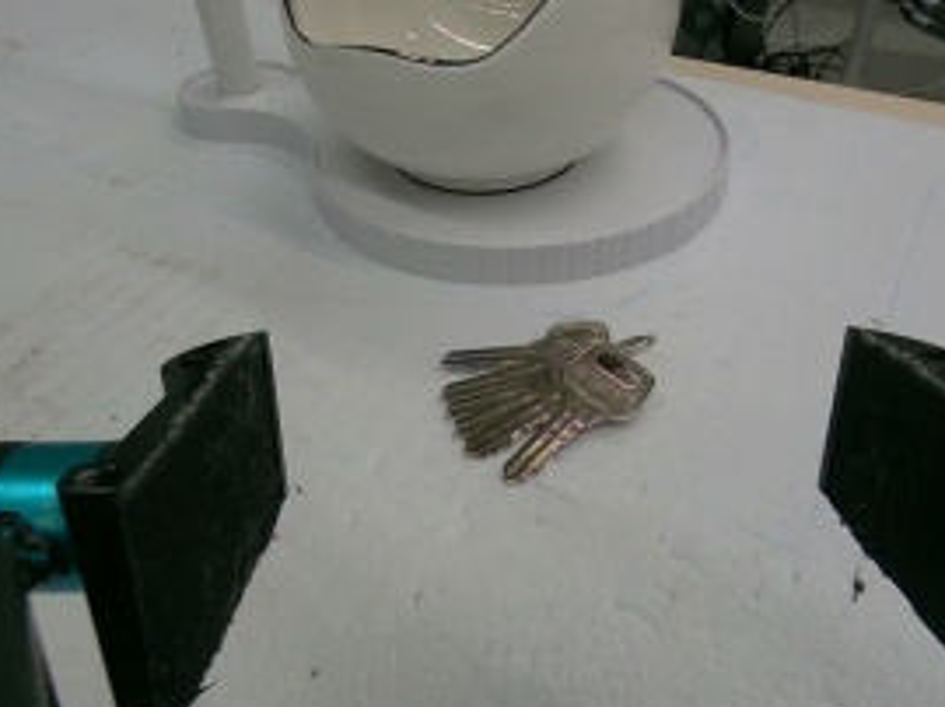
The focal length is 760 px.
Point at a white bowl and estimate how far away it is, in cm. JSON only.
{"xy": [474, 89], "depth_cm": 22.2}
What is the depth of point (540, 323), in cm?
24.1
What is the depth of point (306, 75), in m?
0.252
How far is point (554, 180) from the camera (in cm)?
27.9
